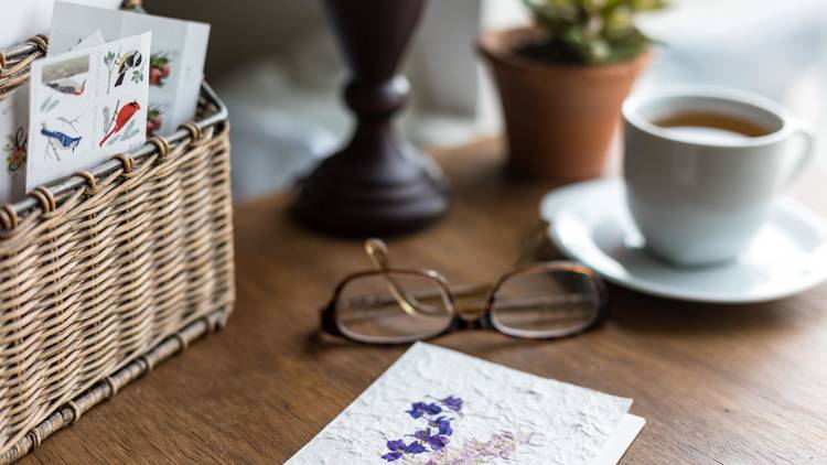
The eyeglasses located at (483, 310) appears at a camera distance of 730 mm.
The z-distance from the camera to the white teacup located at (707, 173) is 722 mm.
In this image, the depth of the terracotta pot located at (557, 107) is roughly 868 mm.
